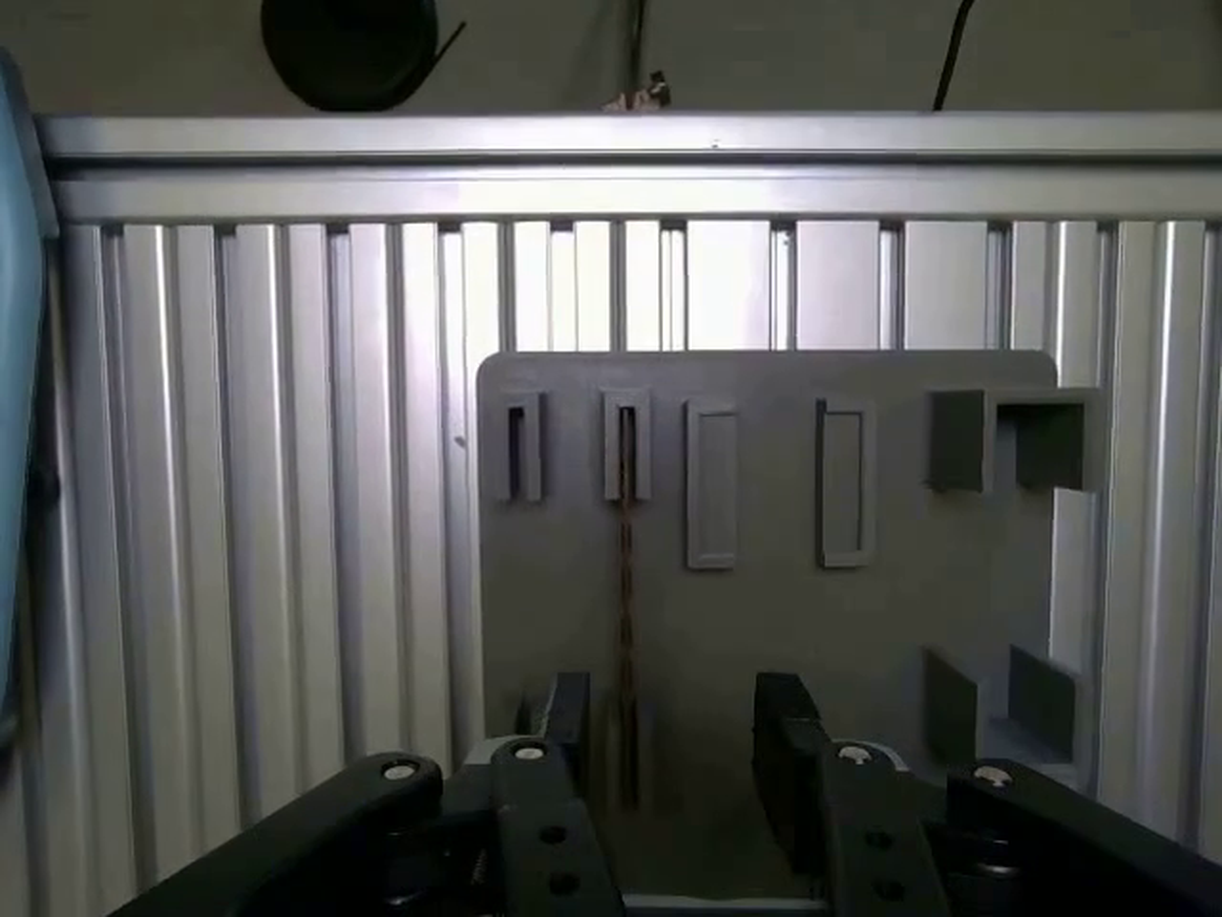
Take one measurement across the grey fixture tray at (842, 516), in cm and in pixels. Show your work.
Physical size ≈ 20.5 cm
Opposite edges: (483, 625), (1046, 621)
Size in pixels = √((1046 - 483)² + (625 - 621)²) = 563 px
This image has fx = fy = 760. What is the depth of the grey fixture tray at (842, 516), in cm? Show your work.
Depth = focal length · physical size / size in pixels = 760 · 20.5 / 563 = 27.7 cm
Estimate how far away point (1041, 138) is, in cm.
26.7
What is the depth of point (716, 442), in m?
0.259
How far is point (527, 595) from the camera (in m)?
0.268
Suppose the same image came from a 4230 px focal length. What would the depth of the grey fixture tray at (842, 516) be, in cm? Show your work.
Depth = focal length · physical size / size in pixels = 4230 · 20.5 / 563 = 154.0 cm
